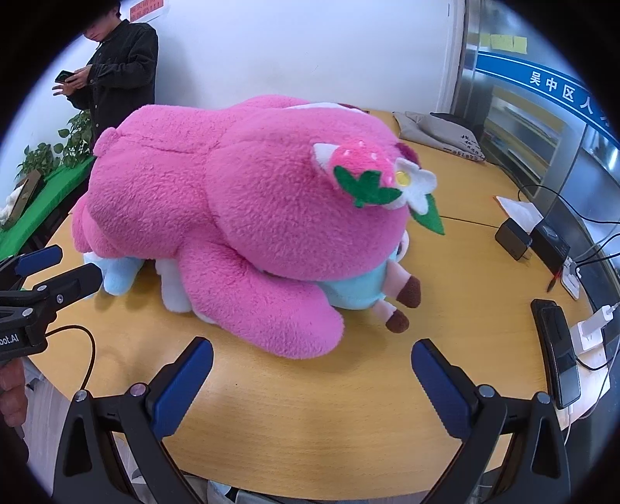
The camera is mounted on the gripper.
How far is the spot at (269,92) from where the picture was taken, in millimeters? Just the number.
854

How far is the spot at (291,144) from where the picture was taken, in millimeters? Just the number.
107

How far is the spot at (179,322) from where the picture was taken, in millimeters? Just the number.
245

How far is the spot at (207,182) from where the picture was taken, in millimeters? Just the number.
128

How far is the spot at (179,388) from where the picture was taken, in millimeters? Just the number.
72

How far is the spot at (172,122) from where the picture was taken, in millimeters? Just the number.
131

